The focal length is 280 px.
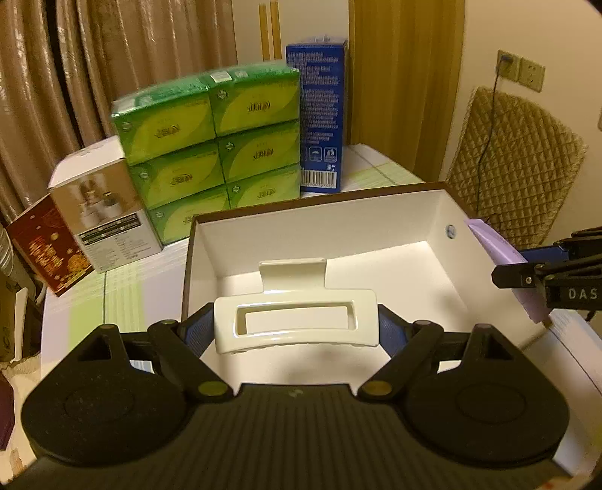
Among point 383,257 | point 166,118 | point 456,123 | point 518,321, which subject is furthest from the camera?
point 456,123

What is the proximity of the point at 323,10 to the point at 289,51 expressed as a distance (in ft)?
1.044

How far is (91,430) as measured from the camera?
36 mm

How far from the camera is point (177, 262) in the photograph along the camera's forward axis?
42.0 centimetres

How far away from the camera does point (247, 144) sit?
15.58 inches

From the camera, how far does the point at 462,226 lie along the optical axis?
326 millimetres

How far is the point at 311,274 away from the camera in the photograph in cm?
14.1

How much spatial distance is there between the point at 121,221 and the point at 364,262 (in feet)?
1.222

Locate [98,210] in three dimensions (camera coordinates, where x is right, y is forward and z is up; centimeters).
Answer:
(-28.9, 33.6, 4.4)

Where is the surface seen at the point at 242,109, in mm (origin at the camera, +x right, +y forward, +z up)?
(-74, 351, 180)

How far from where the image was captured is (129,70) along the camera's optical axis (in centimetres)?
84.7

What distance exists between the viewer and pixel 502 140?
64.9 cm

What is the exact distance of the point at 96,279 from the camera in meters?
0.392

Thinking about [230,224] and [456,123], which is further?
[456,123]

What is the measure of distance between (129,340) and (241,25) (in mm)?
1220

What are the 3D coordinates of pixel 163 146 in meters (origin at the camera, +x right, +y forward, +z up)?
(-0.178, 0.334, 0.126)

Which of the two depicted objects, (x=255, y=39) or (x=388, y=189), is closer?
(x=388, y=189)

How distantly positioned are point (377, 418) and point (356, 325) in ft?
0.259

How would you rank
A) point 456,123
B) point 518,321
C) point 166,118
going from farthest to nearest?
1. point 456,123
2. point 166,118
3. point 518,321

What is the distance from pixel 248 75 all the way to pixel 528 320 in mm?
450

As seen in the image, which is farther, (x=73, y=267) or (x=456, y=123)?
(x=456, y=123)

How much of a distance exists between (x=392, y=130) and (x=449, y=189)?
1.543ft

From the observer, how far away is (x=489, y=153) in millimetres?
705
